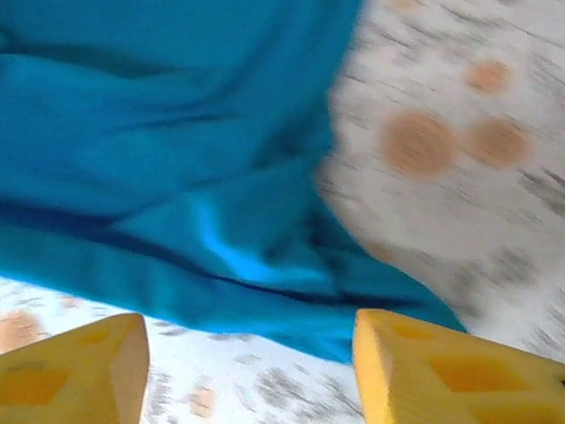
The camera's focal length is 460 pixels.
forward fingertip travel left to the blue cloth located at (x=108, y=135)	6.6 in.
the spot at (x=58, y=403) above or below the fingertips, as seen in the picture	Below.
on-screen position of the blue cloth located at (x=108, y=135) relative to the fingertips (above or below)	Above.
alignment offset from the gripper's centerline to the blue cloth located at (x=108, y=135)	Left by 3.0 in and down by 1.0 in.
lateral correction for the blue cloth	Left by 3.0 in.
